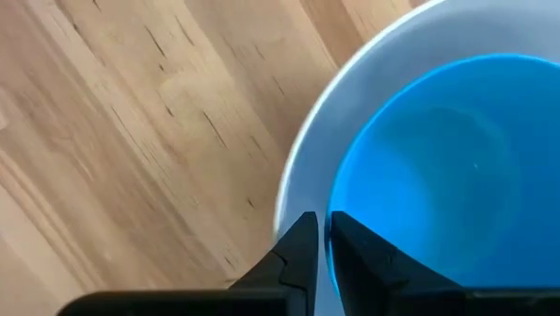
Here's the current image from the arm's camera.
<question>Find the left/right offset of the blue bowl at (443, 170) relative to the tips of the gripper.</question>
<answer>right: 61mm</answer>
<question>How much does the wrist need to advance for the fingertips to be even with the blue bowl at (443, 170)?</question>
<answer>45mm</answer>
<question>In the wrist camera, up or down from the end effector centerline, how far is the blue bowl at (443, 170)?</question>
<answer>up: 5mm</answer>
